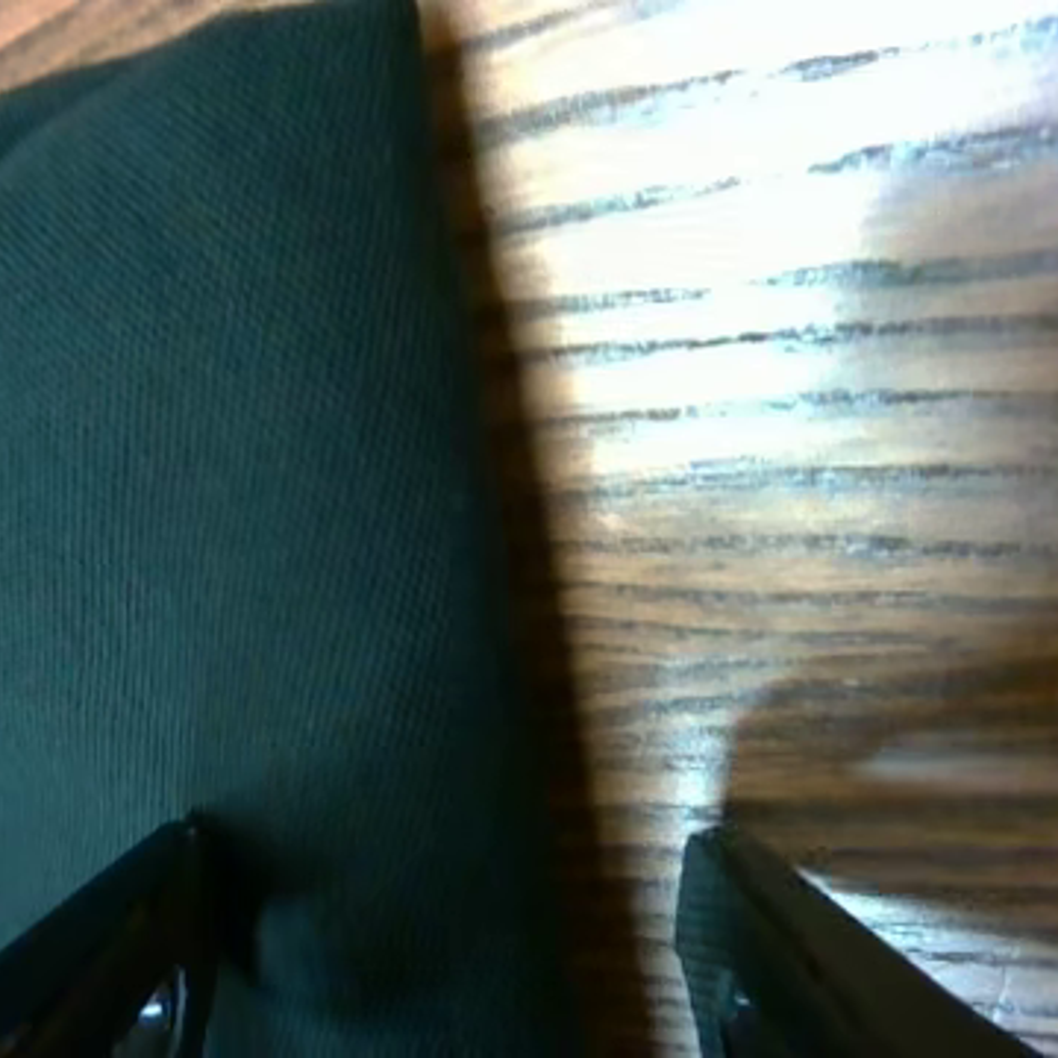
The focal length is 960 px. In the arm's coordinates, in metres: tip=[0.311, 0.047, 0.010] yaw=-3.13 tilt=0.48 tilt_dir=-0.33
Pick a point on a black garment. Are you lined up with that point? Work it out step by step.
Black garment: pixel (7, 559)
Spot straight below the gripper: (444, 875)
Offset right in the picture ≈ -0.048 m
Offset up in the picture ≈ 0.029 m
Picture right, in the arm's axes = (cos(yaw), sin(yaw)) = (cos(-3.13), sin(-3.13)) = (-1.000, -0.012)
Picture up, in the arm's axes = (-sin(yaw), cos(yaw)) = (0.012, -1.000)
Move = offset right * picture right + offset up * picture up = -0.048 * (-1.000, -0.012) + 0.029 * (0.012, -1.000) = (0.048, -0.028) m
Target = tip + move = (0.311, 0.047) + (0.048, -0.028) = (0.359, 0.019) m
Distance to move = sqrt(0.048^2 + (-0.028)^2) = 0.056 m
Lined up (within 0.02 m)? 0.056 >= 0.02, so no
